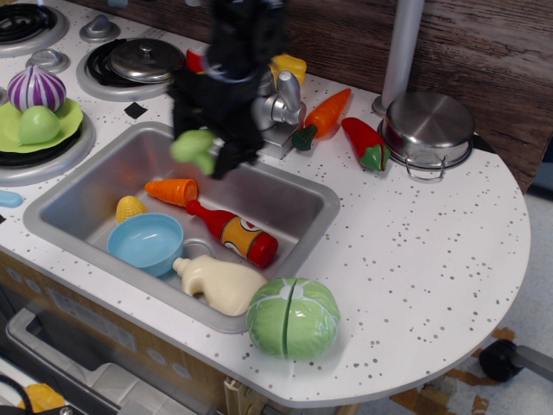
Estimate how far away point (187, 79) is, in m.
0.43
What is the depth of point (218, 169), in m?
0.45
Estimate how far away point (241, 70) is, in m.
0.38
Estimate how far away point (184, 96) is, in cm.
43.4
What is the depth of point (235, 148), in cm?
42.0
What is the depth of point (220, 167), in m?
0.44
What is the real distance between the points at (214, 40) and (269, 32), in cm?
4.0
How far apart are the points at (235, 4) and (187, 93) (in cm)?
14.8
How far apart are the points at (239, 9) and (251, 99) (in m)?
0.13
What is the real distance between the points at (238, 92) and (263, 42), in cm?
5.5
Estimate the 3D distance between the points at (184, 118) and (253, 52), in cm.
11.1
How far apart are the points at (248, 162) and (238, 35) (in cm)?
11.0
